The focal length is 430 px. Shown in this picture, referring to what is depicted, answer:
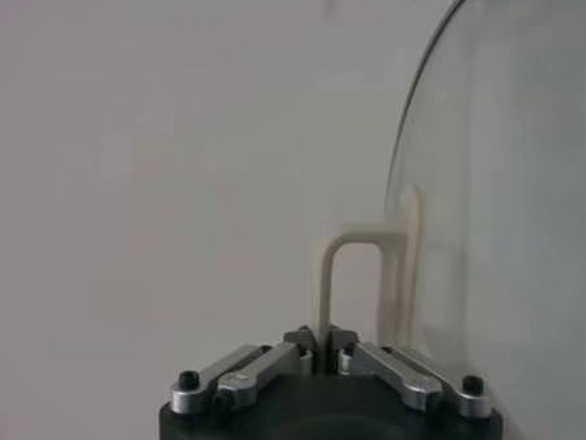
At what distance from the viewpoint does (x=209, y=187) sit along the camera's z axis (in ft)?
1.791

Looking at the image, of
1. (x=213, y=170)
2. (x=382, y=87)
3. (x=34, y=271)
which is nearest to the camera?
(x=382, y=87)

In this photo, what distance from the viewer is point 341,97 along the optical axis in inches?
20.01

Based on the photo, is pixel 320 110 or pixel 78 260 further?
pixel 78 260

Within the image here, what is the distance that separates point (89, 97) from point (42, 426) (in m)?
0.462

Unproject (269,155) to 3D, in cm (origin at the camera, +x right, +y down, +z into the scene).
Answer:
(-2.8, -7.8, 52.9)

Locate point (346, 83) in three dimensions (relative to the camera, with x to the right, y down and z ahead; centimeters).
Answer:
(6.3, -15.8, 50.7)

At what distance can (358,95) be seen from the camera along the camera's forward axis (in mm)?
504

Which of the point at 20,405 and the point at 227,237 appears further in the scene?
the point at 20,405

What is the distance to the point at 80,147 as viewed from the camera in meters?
0.576

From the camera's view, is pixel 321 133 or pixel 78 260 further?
pixel 78 260

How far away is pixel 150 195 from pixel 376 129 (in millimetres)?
296

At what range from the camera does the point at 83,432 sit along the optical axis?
23.51 inches

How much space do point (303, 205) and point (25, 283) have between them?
0.405 m

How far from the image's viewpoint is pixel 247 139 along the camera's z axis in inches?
21.01

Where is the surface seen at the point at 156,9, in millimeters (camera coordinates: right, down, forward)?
(-170, -262, 549)

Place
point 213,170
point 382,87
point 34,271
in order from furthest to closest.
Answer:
point 34,271 → point 213,170 → point 382,87

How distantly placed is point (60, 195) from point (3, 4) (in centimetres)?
26.8

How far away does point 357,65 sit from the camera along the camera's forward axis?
1.649ft

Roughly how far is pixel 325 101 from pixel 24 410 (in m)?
0.598

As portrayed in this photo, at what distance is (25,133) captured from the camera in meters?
0.589

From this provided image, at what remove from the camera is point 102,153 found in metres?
0.571

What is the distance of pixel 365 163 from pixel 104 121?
1.118 ft
